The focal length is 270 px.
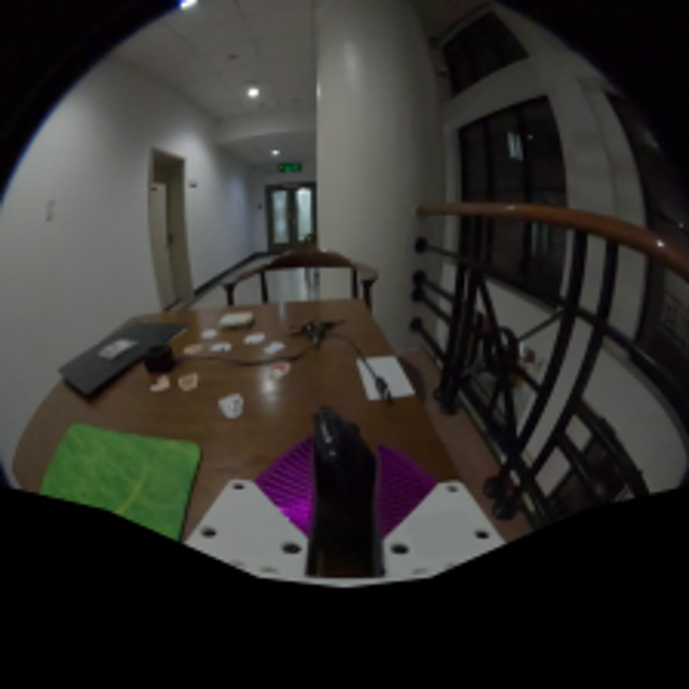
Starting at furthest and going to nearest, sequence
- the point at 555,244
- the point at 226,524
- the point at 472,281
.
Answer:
the point at 555,244 > the point at 472,281 > the point at 226,524

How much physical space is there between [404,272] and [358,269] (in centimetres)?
41.4

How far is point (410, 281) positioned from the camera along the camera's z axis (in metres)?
1.471

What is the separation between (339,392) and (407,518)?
0.847ft

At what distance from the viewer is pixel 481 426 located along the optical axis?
1098 millimetres

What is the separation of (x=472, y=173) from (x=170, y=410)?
583.8 cm

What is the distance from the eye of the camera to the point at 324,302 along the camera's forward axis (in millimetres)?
675

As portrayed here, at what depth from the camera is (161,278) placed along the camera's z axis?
279.3 cm

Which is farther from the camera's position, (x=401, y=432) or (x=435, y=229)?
(x=435, y=229)

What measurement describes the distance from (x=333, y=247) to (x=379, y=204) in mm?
406

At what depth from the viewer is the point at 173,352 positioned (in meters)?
0.434

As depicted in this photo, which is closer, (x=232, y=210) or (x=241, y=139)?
(x=241, y=139)

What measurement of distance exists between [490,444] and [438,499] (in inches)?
44.97

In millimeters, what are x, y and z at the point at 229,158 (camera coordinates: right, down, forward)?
(-2217, -3544, 3862)

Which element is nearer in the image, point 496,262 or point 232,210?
point 496,262

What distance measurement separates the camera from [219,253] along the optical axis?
426.3 cm

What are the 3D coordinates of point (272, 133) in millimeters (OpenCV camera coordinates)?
(-1199, -3455, 3281)

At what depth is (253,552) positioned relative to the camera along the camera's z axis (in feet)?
0.200

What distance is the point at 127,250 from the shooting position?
1.774 m

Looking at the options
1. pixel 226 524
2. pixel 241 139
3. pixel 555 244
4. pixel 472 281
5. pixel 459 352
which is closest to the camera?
pixel 226 524

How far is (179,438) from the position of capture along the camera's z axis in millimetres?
246

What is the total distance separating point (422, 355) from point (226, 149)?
16.079ft

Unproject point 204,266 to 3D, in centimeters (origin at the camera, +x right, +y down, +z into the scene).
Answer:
(-219.3, -121.1, 367.7)
